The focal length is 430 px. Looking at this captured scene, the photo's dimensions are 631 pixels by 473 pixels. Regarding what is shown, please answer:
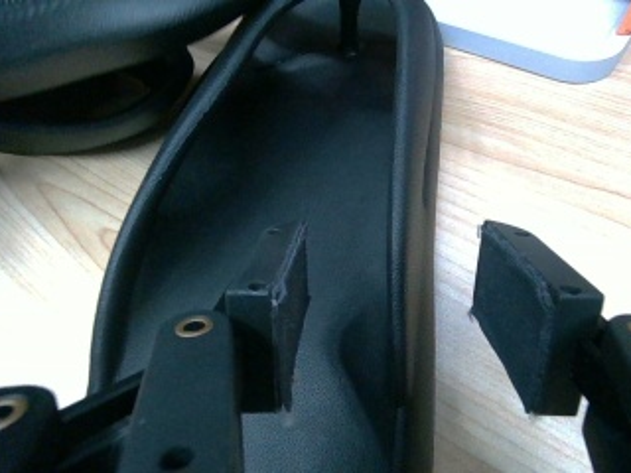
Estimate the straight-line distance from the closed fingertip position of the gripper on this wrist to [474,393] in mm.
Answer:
55

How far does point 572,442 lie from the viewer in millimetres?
117

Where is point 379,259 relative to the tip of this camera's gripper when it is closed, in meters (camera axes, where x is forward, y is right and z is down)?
(0.042, 0.005, 0.002)

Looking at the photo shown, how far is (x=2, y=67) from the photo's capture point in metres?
0.160

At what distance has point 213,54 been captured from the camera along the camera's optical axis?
25.5 centimetres

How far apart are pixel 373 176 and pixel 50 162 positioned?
15.9 centimetres

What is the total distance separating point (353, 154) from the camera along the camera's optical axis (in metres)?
0.184

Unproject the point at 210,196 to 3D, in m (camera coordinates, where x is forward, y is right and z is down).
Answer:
(0.184, -0.044, -0.017)

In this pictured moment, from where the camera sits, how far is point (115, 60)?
16.0 cm

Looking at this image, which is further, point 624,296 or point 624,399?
point 624,296

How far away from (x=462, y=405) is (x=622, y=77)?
0.181m

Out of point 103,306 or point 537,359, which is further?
point 103,306

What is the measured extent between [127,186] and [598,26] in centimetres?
24.3

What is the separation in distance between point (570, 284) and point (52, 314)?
0.174 metres

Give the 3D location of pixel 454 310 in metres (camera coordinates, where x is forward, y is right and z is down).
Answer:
(0.144, 0.048, 0.025)

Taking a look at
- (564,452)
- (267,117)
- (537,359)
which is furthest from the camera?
(267,117)

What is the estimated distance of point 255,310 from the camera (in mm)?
72

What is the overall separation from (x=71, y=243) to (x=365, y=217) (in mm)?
123

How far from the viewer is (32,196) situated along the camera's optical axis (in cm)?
20.7

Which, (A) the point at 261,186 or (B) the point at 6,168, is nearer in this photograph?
(A) the point at 261,186

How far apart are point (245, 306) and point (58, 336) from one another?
12.4 centimetres

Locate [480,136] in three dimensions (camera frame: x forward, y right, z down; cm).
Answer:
(18.8, 7.5, -4.5)

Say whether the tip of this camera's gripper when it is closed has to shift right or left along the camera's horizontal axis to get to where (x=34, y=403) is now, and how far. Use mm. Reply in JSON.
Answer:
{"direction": "left", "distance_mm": 53}

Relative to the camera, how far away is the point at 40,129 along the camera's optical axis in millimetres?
201

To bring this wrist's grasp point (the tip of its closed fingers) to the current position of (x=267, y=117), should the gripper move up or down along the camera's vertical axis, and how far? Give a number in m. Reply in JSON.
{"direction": "up", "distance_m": 0.062}

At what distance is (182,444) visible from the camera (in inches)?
1.89

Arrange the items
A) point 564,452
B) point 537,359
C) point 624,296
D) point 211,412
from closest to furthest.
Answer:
point 211,412 < point 537,359 < point 564,452 < point 624,296
